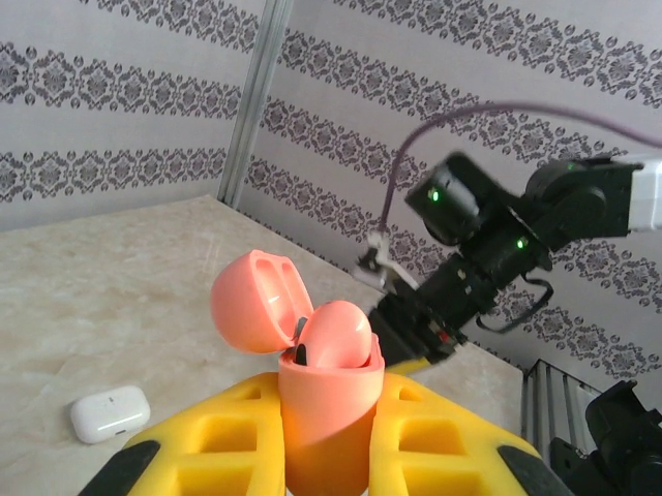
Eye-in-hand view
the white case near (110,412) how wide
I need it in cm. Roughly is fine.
4 cm
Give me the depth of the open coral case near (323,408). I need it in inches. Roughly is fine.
3 in
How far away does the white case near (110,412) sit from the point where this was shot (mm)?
344 mm
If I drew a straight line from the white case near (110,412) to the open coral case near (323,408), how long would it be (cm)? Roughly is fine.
34 cm
